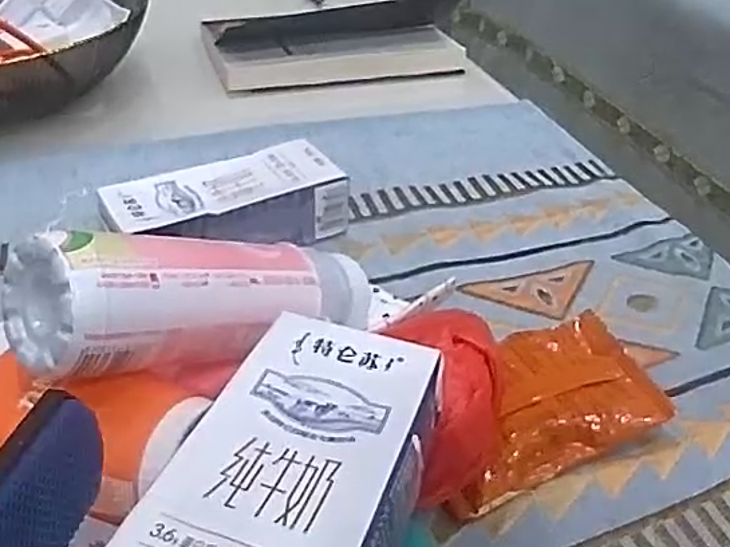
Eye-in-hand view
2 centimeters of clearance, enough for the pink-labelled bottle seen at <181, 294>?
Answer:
No
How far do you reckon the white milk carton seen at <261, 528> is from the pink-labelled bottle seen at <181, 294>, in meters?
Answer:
About 0.12 meters
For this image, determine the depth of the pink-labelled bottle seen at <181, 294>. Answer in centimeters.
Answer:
About 28 centimeters
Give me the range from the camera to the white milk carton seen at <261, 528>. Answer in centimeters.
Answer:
About 17 centimeters
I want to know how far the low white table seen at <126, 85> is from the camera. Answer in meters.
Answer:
About 0.65 meters
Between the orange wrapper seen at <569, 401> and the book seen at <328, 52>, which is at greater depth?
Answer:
The book
